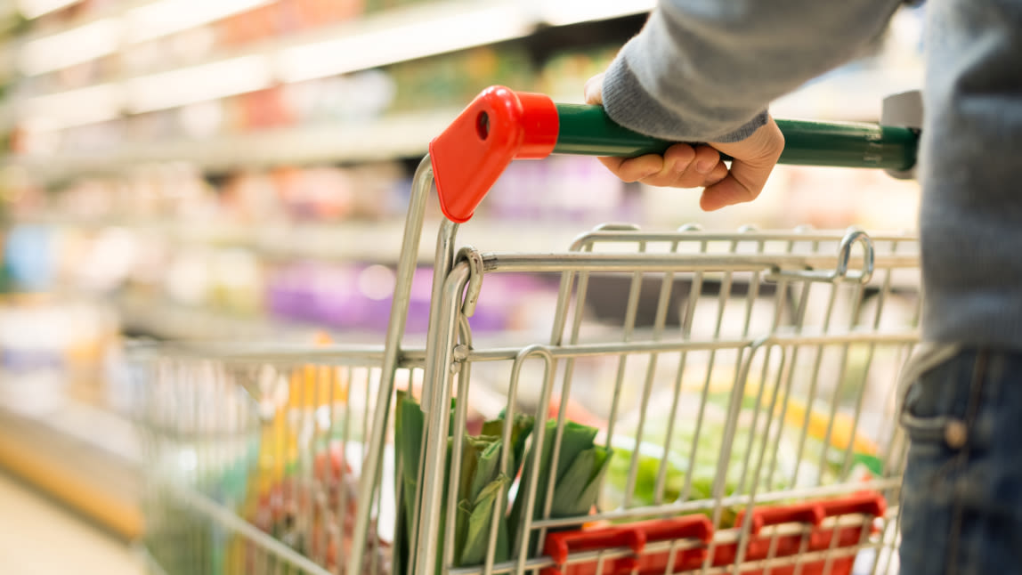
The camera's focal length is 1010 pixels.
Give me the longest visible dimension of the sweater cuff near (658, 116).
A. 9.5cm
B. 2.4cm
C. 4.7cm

A. 9.5cm

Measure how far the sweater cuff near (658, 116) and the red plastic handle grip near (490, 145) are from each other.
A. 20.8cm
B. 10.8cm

B. 10.8cm

